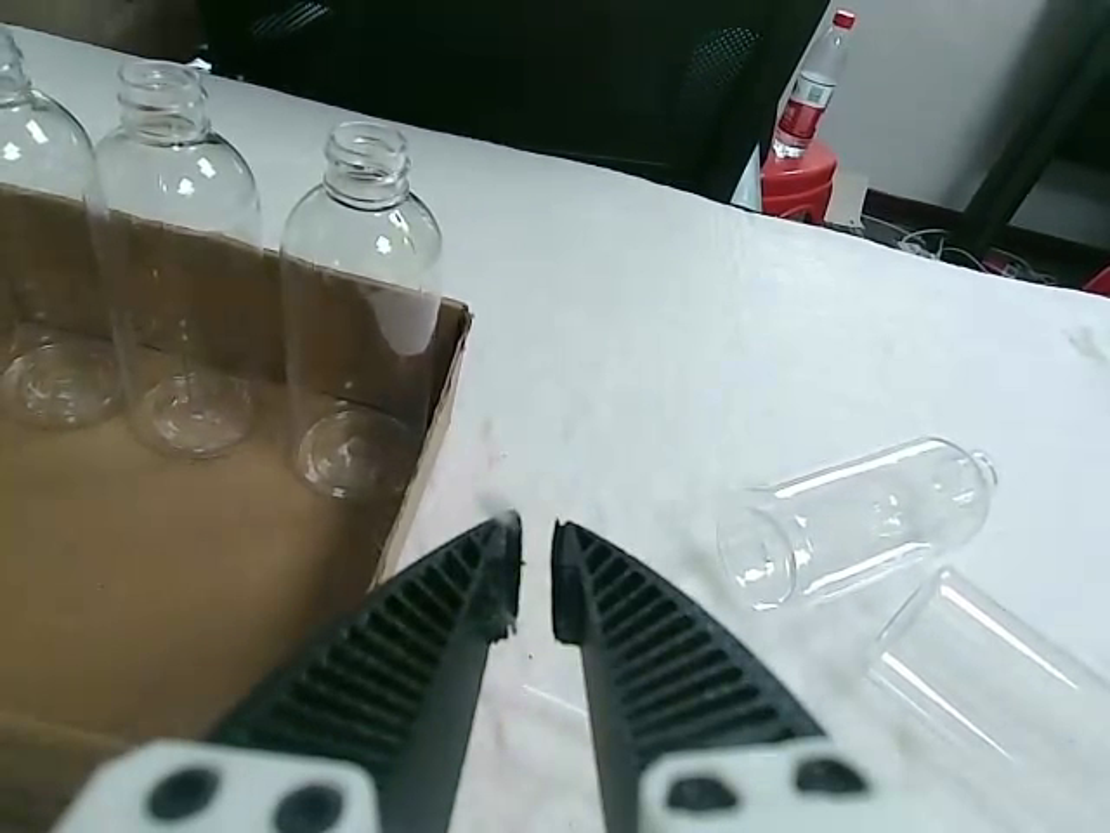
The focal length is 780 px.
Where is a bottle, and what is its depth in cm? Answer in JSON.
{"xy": [359, 238], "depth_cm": 19.7}
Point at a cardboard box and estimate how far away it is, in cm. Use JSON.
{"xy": [163, 580], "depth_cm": 21.3}
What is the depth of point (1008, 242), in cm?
225.7
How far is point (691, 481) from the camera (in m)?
0.286
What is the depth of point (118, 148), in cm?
18.9
